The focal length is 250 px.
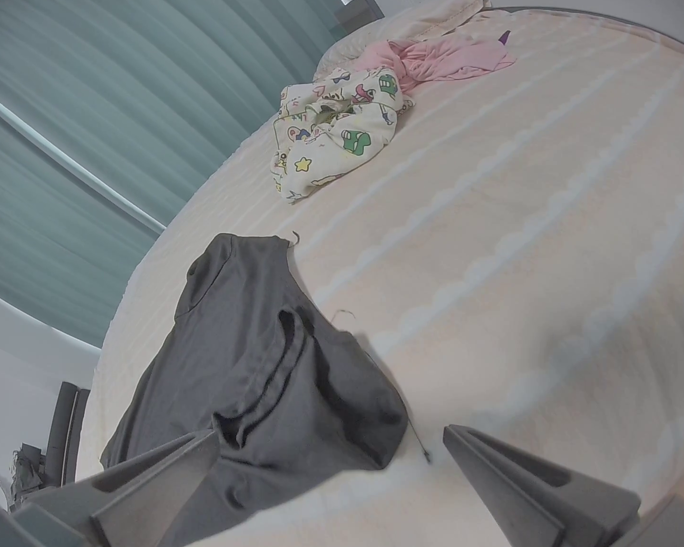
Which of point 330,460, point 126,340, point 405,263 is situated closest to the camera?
point 330,460

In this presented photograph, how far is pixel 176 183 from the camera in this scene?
1347 millimetres

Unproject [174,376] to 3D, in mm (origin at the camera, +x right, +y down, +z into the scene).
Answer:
(-242, 143, 287)

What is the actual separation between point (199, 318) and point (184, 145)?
4.740 ft

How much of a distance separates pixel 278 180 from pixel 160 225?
5.187 feet

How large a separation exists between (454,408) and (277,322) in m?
0.148

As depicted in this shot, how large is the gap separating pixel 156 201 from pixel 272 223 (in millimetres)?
1539

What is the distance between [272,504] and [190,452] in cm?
11.8

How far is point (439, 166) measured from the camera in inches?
9.39

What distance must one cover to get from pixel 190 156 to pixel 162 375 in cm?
147.1

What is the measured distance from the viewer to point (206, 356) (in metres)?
0.267

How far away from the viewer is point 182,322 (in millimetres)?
352

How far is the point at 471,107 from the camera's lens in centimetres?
27.1

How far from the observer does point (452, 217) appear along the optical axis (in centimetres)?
19.5

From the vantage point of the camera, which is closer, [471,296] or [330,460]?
[330,460]

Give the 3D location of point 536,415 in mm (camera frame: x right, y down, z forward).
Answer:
(100, 67, 93)

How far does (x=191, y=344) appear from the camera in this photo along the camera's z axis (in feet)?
0.996

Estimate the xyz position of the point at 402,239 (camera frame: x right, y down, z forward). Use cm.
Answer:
(5.1, -2.9, 21.0)

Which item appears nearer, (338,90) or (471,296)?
(471,296)

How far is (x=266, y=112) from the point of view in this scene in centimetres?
132.9

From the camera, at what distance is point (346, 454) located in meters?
0.111

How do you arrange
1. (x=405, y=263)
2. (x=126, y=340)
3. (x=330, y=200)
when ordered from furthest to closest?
(x=126, y=340)
(x=330, y=200)
(x=405, y=263)

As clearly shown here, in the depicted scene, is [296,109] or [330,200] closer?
[330,200]
